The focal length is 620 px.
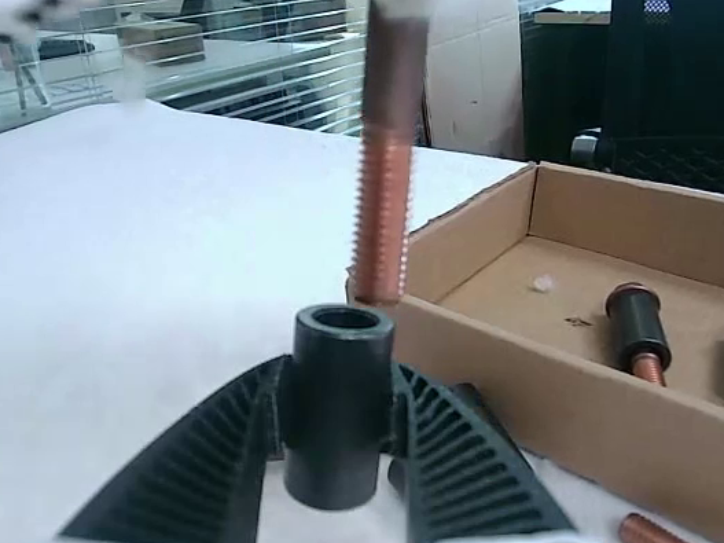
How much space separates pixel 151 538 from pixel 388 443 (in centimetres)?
5.6

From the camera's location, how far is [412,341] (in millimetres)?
239

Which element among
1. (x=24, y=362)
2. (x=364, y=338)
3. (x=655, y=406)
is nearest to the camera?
(x=364, y=338)

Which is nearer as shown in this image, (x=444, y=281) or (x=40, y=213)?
(x=444, y=281)

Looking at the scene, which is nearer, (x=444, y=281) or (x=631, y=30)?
(x=444, y=281)

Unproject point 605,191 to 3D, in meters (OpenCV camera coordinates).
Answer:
(0.128, -0.042, 0.328)

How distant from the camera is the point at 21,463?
234 millimetres

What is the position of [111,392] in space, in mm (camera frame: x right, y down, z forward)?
(-109, 53, 269)

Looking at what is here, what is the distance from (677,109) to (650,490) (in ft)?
2.112

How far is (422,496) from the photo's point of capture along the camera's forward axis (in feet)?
0.301

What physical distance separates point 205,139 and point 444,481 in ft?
1.875

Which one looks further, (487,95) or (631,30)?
(487,95)

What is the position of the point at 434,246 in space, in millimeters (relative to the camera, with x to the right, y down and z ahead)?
(35, -12, 293)

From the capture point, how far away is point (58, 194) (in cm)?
50.0

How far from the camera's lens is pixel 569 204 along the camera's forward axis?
345mm

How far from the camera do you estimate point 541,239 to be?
36.0 cm

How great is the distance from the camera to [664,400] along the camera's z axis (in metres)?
0.173

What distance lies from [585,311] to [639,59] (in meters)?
0.533

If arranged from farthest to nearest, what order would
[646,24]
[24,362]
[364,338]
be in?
1. [646,24]
2. [24,362]
3. [364,338]

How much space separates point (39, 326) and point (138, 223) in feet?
0.428

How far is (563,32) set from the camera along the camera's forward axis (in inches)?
69.86

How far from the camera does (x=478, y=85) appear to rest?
1645 millimetres

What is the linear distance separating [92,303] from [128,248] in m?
0.069
